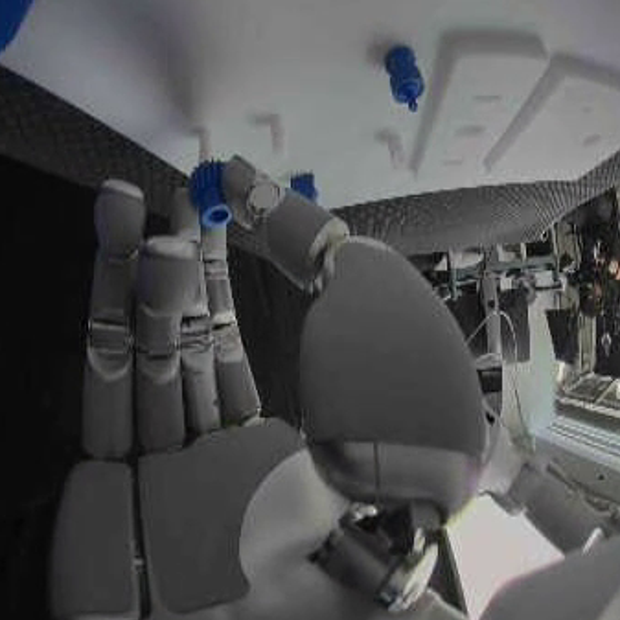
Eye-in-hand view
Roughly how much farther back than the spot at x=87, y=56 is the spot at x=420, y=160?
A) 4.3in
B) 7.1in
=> A
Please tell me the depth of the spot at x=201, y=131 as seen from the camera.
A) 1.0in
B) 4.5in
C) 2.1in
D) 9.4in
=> B
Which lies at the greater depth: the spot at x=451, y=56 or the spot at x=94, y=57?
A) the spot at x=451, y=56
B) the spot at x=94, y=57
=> A
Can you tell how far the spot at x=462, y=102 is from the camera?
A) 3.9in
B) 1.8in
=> A
